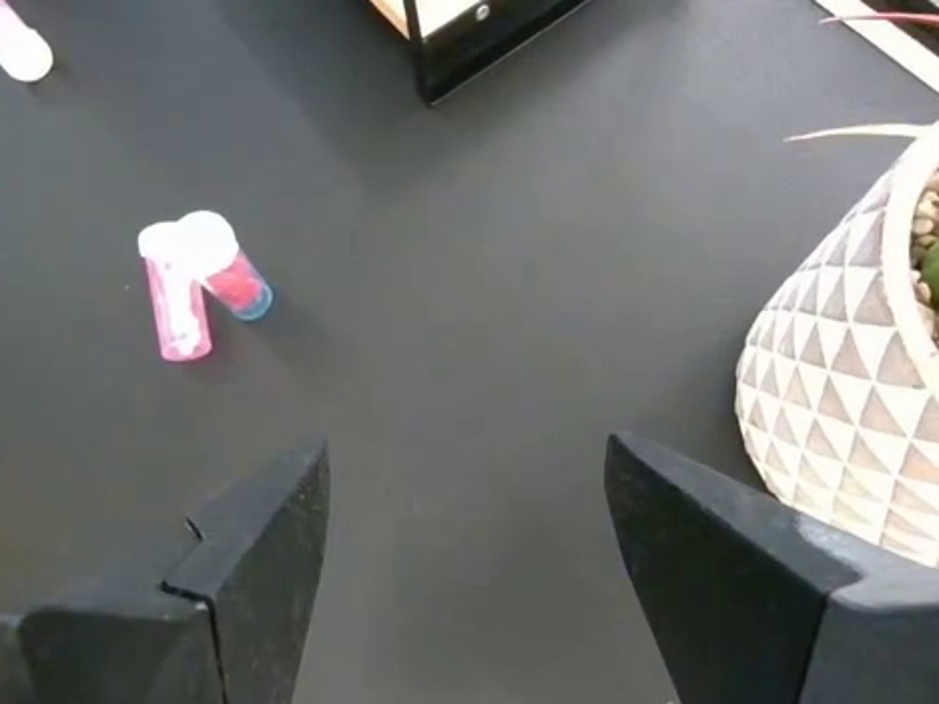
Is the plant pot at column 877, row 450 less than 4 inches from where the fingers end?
No

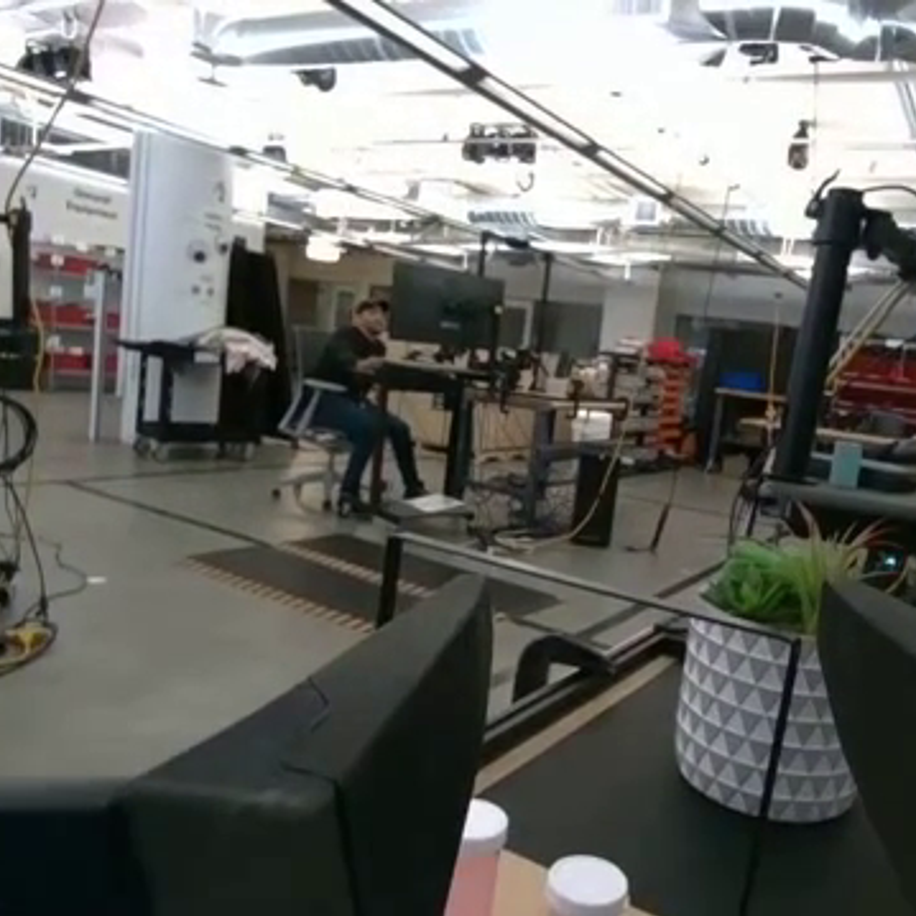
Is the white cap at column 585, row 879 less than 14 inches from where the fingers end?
Yes

